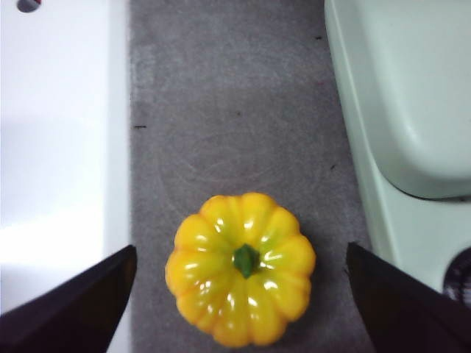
[request] Let's figure out how wide the yellow-orange pumpkin is. Use cm. Format: JSON
[reply] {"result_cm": 7.4}
[request] Tell me the distance from the viewpoint to the yellow-orange pumpkin. Use cm. Format: JSON
[reply] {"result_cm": 16.1}
[request] From the camera, how far is the dark table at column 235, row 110 (cm)? Format: JSON
[reply] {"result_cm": 24.8}
